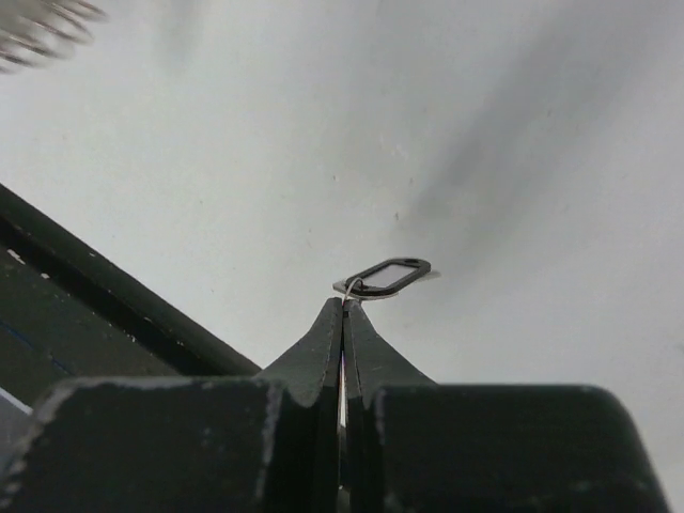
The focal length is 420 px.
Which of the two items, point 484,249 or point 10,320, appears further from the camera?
point 10,320

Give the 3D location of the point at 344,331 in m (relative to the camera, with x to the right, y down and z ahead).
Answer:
(-0.001, 0.019, 0.110)

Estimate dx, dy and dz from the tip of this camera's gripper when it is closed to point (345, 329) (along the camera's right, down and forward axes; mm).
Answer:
(1, 2, -39)

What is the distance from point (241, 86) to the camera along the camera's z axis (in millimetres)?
221

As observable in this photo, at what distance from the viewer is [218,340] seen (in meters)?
0.280

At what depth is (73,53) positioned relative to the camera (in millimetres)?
237

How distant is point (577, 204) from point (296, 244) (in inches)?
5.83

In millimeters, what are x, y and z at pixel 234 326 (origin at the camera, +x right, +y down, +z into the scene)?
(-73, 43, 269)

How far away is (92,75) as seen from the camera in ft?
0.781

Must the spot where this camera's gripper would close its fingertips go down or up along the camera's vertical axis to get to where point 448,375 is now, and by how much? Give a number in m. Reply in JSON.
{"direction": "down", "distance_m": 0.052}

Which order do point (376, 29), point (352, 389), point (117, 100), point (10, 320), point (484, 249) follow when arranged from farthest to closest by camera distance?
point (10, 320), point (117, 100), point (484, 249), point (376, 29), point (352, 389)

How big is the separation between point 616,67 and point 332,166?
13.7 cm

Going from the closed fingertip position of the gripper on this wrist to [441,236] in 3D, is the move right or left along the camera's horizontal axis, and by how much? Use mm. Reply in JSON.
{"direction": "right", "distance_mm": 51}

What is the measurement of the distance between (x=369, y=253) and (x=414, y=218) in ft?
0.104

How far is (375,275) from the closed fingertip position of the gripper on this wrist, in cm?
8.6

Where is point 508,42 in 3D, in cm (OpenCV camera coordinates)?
(7.3, -9.8, 18.8)

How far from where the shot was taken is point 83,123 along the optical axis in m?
0.249

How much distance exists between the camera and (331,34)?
20.3 centimetres

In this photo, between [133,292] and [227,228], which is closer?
[227,228]

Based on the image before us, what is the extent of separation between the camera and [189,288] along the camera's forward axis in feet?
0.880

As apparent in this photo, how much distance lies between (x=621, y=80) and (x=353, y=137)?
0.406 feet

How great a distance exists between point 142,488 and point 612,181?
223mm

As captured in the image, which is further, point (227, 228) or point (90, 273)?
point (90, 273)

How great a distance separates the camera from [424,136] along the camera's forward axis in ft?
0.682

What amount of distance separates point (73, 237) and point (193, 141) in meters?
0.123

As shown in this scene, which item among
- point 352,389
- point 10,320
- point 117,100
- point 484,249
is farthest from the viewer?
point 10,320

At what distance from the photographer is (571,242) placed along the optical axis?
0.208m
